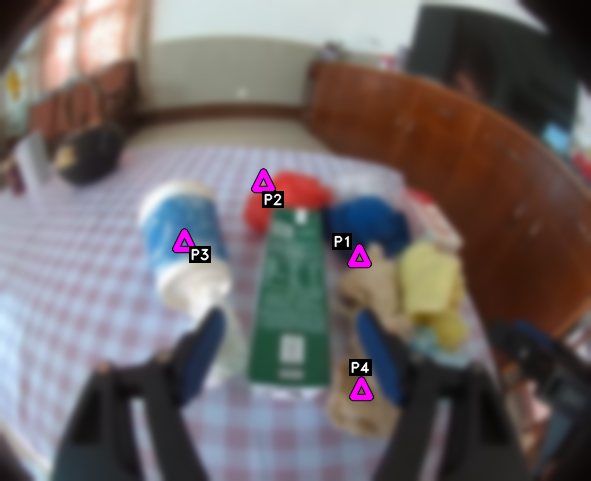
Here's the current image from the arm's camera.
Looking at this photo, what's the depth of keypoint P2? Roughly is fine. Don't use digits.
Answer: thirty-one centimetres
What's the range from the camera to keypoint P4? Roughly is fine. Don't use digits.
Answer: eleven centimetres
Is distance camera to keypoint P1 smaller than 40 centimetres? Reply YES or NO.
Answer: YES
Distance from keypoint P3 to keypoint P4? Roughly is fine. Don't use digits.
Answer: fourteen centimetres
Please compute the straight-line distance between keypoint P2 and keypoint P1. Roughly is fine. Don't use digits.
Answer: nineteen centimetres
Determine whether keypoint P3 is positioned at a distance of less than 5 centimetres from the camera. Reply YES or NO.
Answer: NO
